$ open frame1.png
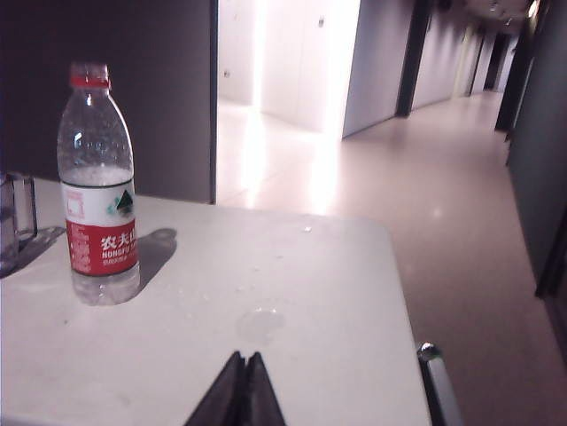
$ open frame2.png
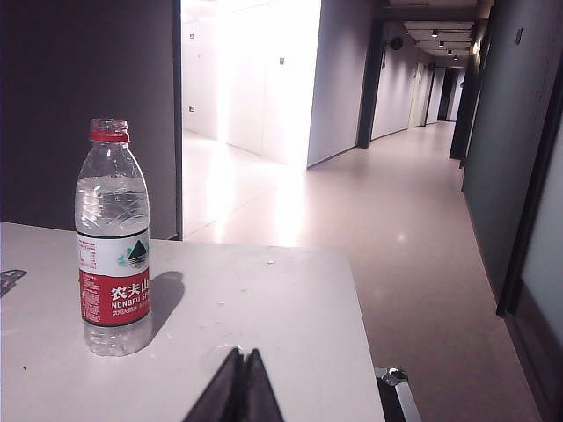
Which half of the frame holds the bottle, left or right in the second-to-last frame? left
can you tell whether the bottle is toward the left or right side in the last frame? left
